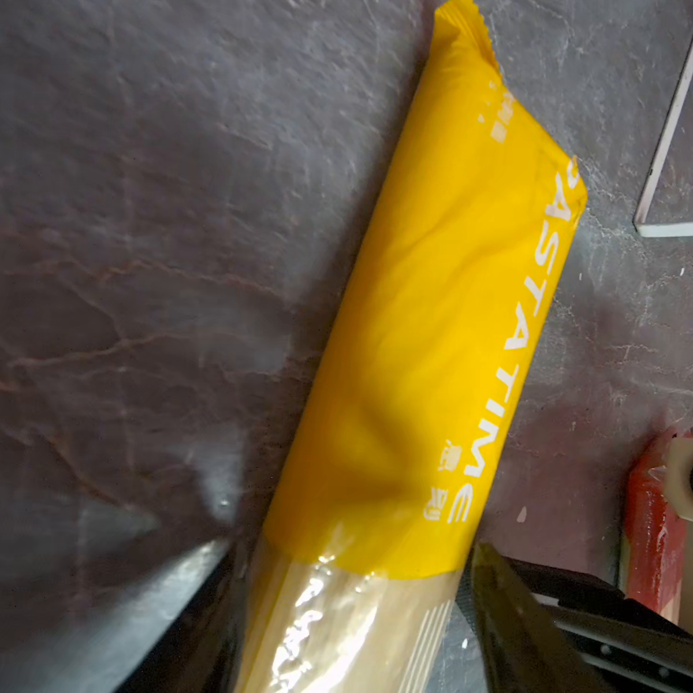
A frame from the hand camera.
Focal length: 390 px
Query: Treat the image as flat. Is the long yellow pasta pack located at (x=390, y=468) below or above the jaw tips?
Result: above
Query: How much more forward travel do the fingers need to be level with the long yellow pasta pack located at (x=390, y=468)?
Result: 1.8 centimeters
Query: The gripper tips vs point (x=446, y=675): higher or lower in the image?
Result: higher
